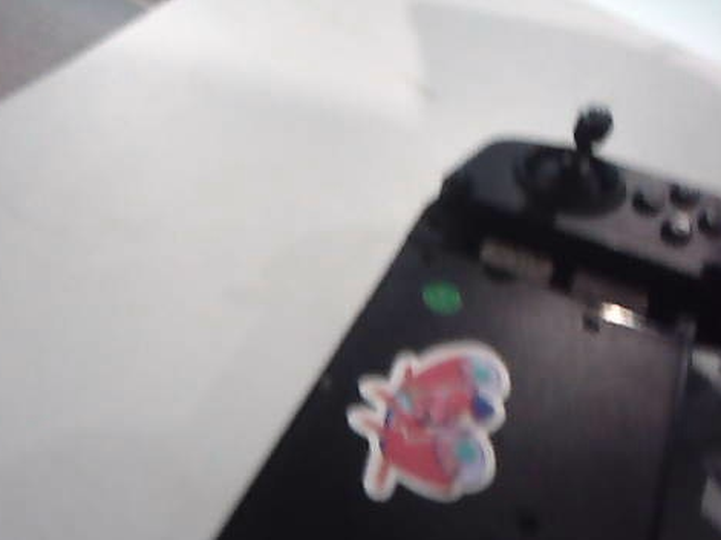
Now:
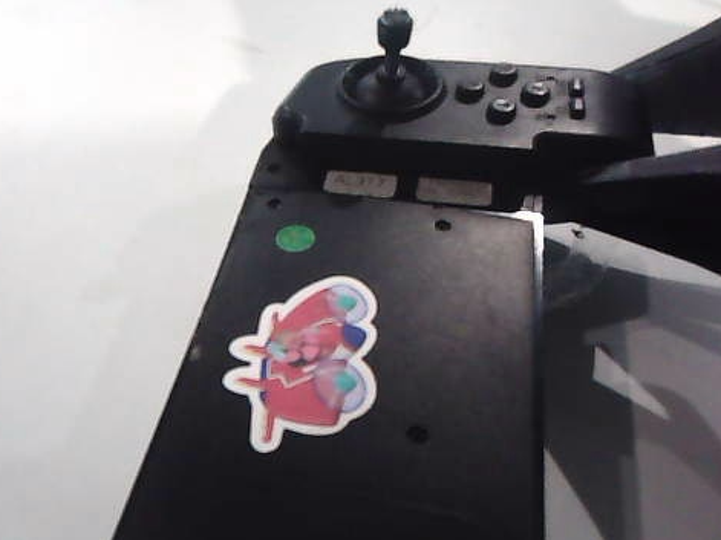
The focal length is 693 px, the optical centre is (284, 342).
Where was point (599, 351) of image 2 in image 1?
[711, 479]
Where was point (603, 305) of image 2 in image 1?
out of view
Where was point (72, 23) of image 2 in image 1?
[265, 30]
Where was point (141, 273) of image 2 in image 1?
[284, 285]
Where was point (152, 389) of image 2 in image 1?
[274, 399]
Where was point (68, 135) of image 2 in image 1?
[242, 136]
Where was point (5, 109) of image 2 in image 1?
[190, 97]
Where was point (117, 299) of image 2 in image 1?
[258, 304]
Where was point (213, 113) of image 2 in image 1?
[379, 148]
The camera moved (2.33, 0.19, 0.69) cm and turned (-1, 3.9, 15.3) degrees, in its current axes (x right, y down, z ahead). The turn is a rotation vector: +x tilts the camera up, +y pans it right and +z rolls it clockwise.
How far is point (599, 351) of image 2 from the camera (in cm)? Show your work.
In image 1: (711, 479)
Lens distortion: small
Without the rotation = (711, 479) rotated by (1, -3.9, -15.3) degrees = (666, 355)
Shift in x = 666 − 599 = 67 px
Pixels from centre = 666 − 284 = 382 px
Depth = (focal length × move right − pixels from centre × move ahead) / shift = (693 × 2.33 − 382 × 0.69) / 67 = (1614.69 − 263.58) / 67 = 1351.11 / 67 = 20.2 cm
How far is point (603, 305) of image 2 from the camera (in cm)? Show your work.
In image 1: out of view, so can't triangulate
Depth ≈ 21.9 cm
